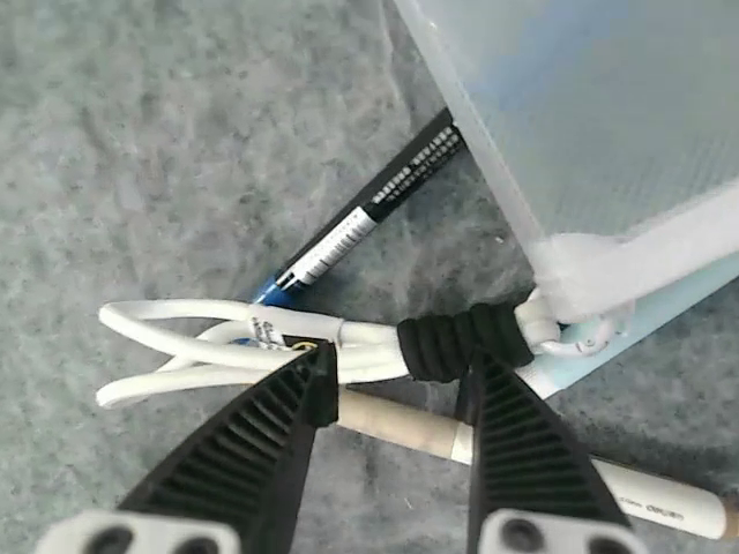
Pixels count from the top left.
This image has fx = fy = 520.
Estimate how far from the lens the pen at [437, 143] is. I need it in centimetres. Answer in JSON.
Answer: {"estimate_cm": 14.5}
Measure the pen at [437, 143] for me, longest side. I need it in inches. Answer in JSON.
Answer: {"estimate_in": 3.2}
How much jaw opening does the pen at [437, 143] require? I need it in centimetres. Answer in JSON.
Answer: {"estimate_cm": 1.1}
